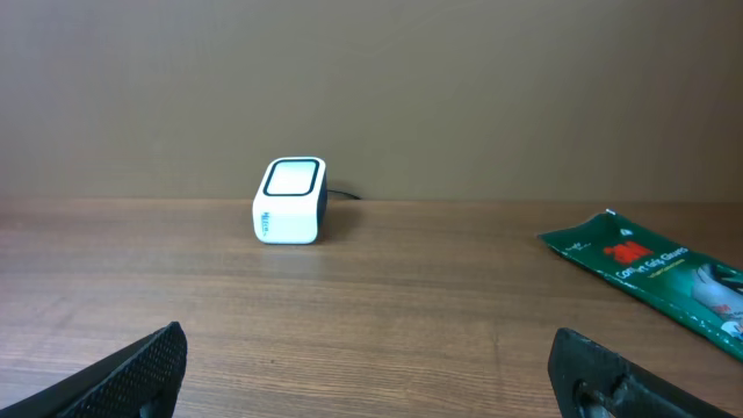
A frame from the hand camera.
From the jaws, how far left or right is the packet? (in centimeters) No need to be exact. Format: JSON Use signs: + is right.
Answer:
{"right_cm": 32}
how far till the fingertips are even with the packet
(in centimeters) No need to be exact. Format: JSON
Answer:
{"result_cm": 26}
